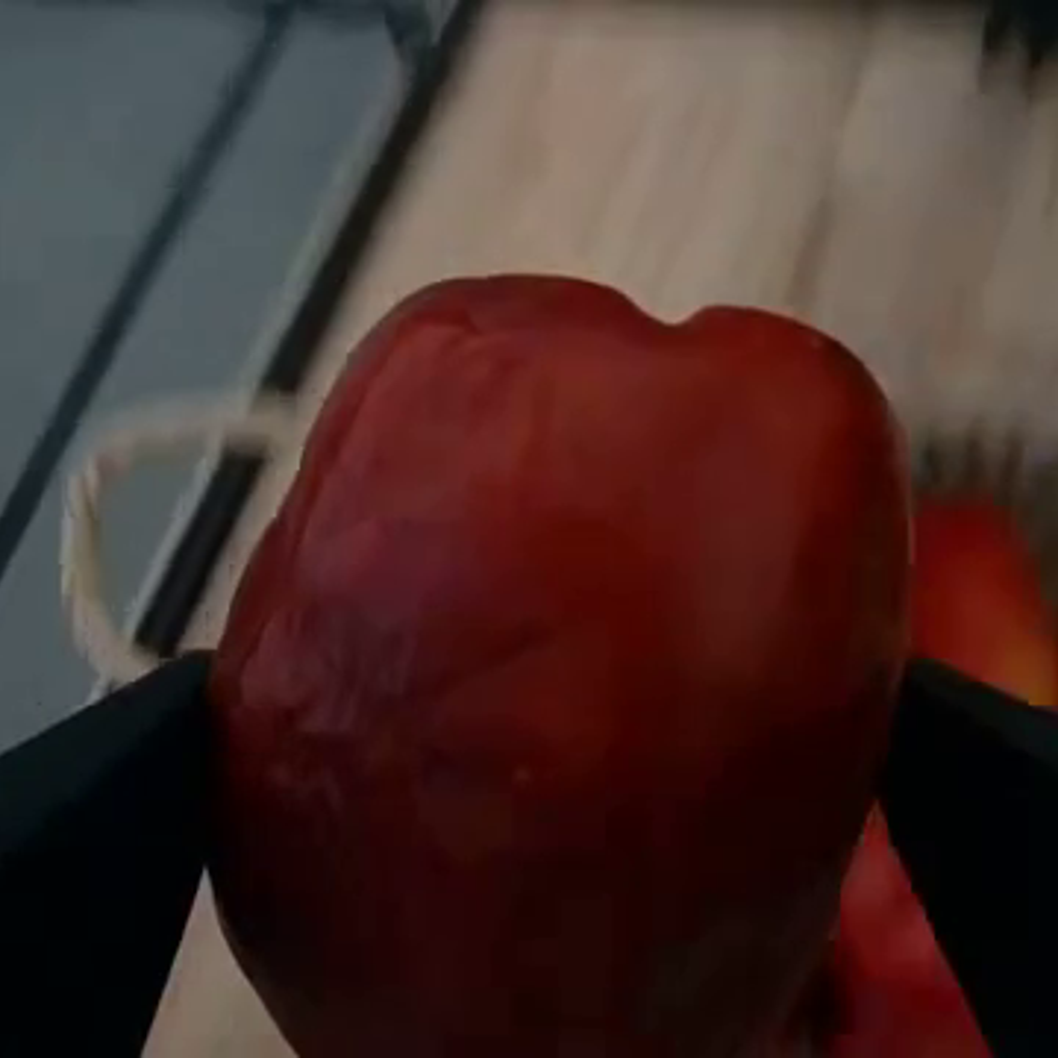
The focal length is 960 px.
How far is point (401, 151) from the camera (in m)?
0.621
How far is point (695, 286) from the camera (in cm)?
52.8
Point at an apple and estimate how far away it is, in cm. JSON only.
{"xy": [551, 662], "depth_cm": 7.7}
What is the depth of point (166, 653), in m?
0.533
